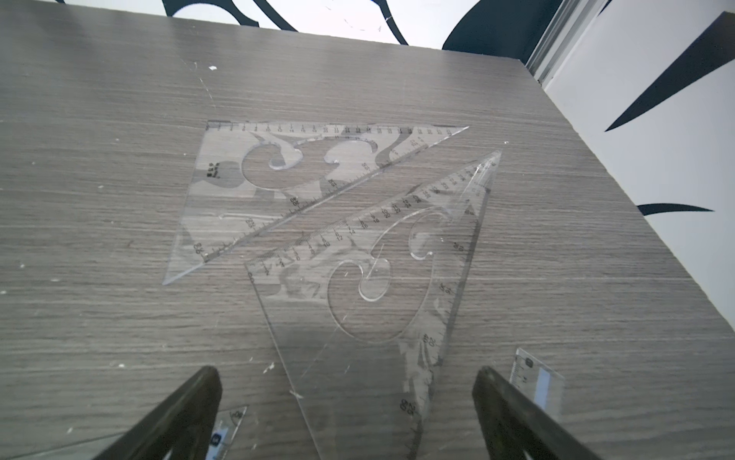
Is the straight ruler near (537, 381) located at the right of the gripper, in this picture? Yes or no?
Yes
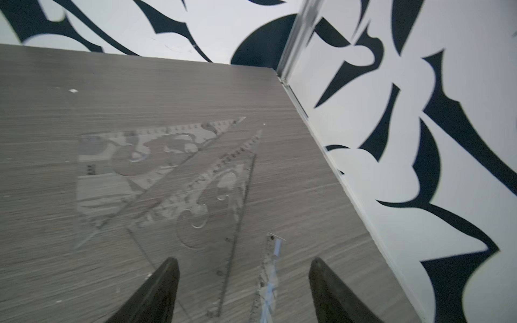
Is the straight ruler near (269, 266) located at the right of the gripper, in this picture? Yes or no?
Yes
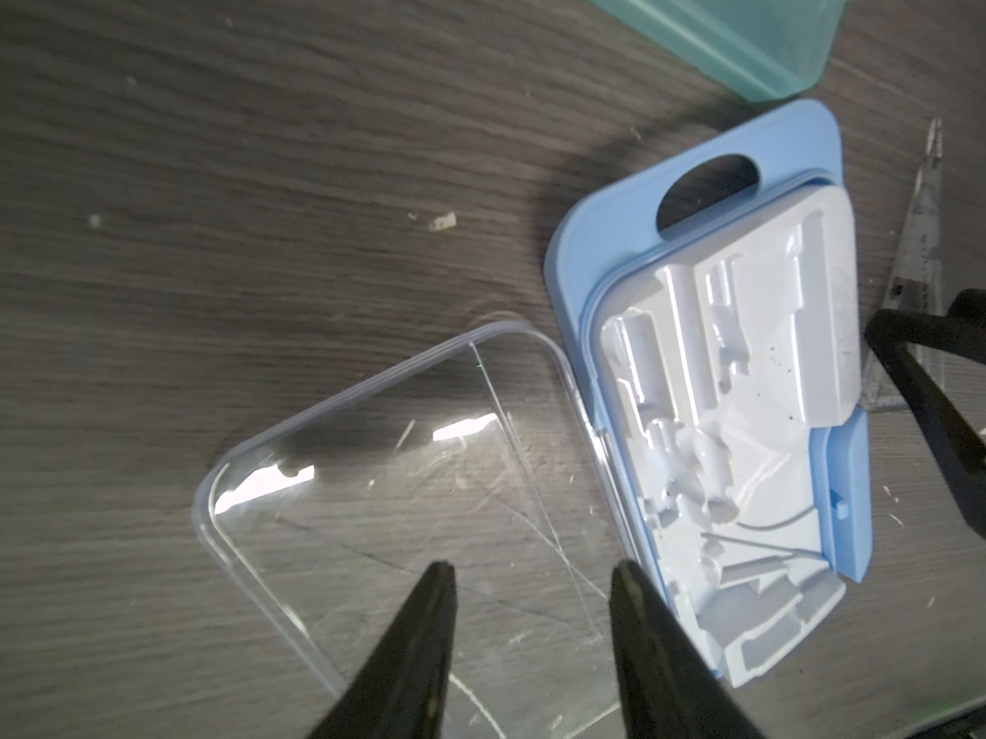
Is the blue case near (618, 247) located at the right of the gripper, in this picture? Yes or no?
Yes
